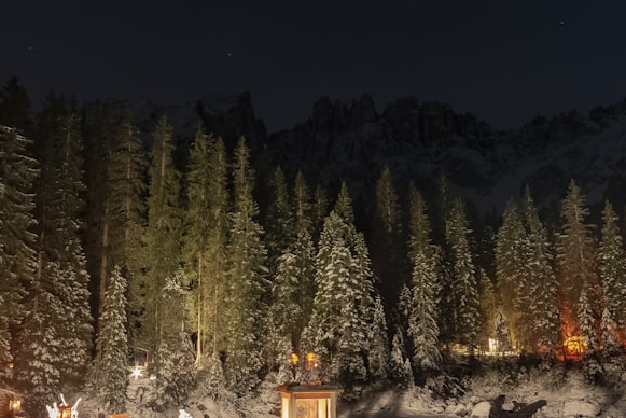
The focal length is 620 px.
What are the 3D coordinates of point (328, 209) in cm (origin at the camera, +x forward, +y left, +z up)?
(5970, -149, -5)

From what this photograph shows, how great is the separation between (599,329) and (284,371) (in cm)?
2753

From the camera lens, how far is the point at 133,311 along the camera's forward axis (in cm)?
4499

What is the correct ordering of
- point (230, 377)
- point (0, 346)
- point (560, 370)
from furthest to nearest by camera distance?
point (560, 370)
point (230, 377)
point (0, 346)

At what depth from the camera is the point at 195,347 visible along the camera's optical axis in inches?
1856

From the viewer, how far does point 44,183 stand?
1492 inches

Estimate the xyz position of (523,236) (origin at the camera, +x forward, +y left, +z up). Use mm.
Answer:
(57915, -19887, -2600)

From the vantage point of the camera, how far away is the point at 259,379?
150ft

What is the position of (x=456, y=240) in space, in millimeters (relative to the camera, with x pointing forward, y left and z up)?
(58258, -13605, -3010)

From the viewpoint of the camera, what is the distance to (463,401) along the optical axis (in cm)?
4740

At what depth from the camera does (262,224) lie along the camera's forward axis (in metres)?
55.6

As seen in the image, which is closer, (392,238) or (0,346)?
(0,346)

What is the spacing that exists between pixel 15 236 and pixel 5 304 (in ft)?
11.8

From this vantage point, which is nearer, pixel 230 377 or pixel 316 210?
pixel 230 377

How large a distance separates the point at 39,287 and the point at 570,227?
149 feet

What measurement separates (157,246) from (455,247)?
2723 cm

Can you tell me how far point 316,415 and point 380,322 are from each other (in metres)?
37.3

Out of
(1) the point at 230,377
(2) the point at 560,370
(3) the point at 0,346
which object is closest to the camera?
(3) the point at 0,346

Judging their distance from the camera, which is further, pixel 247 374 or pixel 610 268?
pixel 610 268

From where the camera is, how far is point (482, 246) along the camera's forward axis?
6887cm

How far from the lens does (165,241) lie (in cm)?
4657

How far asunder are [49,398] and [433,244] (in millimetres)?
35548

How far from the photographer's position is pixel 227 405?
40648mm
